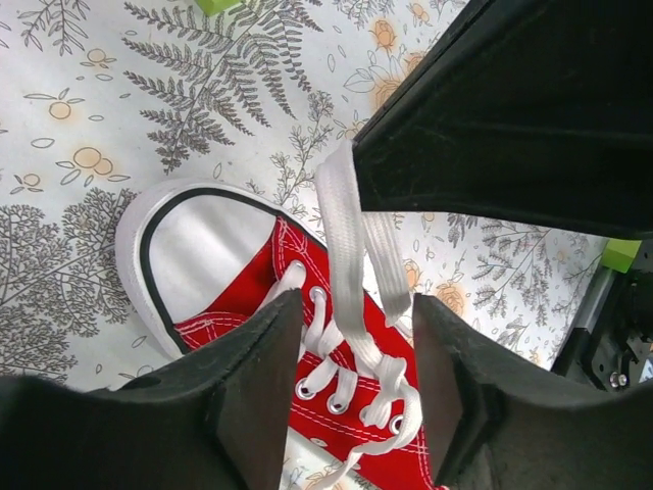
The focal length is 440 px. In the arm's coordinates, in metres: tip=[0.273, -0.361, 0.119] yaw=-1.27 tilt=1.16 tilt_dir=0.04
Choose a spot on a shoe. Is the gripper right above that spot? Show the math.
Shoe: at (215, 250)
Spot straight below the gripper: (356, 304)
Offset right in the image: about -0.036 m
Offset up in the image: about 0.026 m
Image right, in the arm's axes = (cos(yaw), sin(yaw)) = (cos(-1.27), sin(-1.27)) = (0.296, -0.955)
Image up, in the arm's axes = (-sin(yaw), cos(yaw)) = (0.955, 0.296)
Move = offset right * image right + offset up * image up = -0.036 * (0.296, -0.955) + 0.026 * (0.955, 0.296) = (0.014, 0.042) m
Target = tip + move = (0.273, -0.361) + (0.014, 0.042) = (0.287, -0.319) m
Length of the move = sqrt(0.014^2 + 0.042^2) = 0.044 m
Lined up (within 0.02 m)? 0.044 >= 0.02, so no
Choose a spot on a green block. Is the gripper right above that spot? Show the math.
Green block: at (620, 249)
Spot straight below the gripper: (356, 304)
Offset right in the image: about 0.333 m
Offset up in the image: about 0.075 m
Image right, in the arm's axes = (cos(yaw), sin(yaw)) = (cos(-1.27), sin(-1.27)) = (0.296, -0.955)
Image up, in the arm's axes = (-sin(yaw), cos(yaw)) = (0.955, 0.296)
Move = offset right * image right + offset up * image up = 0.333 * (0.296, -0.955) + 0.075 * (0.955, 0.296) = (0.170, -0.296) m
Target = tip + move = (0.273, -0.361) + (0.170, -0.296) = (0.443, -0.657) m
Length of the move = sqrt(0.170^2 + (-0.296)^2) = 0.341 m
Lined up (within 0.02 m)? 0.341 >= 0.02, so no
